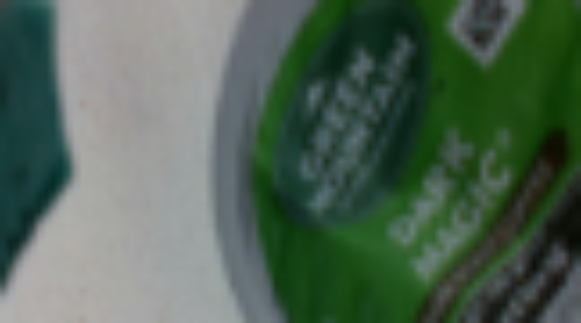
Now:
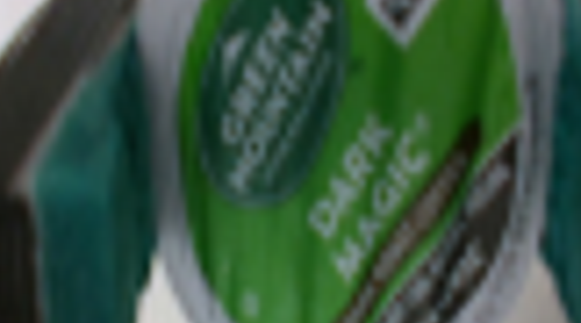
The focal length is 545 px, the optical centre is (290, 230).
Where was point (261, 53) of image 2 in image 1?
moved
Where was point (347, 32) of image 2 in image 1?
moved
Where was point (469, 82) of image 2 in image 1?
moved
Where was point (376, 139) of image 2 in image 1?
moved
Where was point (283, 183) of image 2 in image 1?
moved
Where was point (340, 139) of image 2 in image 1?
moved
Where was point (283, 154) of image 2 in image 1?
moved
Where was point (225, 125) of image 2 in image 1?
moved
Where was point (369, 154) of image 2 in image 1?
moved
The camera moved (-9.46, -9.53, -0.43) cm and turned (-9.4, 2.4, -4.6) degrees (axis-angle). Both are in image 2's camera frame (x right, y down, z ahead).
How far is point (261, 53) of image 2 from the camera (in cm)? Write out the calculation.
Match in image 1: it moved, so can't triangulate
Depth ≈ 10.4 cm
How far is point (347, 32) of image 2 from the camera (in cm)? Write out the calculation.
Match in image 1: it moved, so can't triangulate
Depth ≈ 9.7 cm
